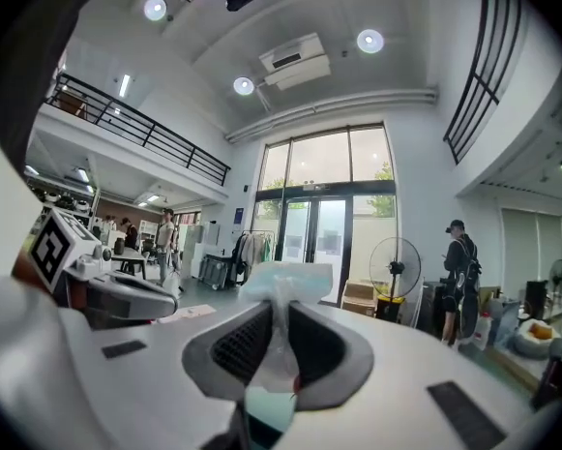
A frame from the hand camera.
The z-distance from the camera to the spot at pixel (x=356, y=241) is 2894mm.
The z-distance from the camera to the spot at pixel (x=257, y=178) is 4496mm.
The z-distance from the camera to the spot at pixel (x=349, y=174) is 3238mm.
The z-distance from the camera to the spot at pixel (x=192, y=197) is 5204mm.
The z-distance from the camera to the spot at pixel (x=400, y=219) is 2320mm.
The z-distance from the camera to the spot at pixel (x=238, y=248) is 3614mm.
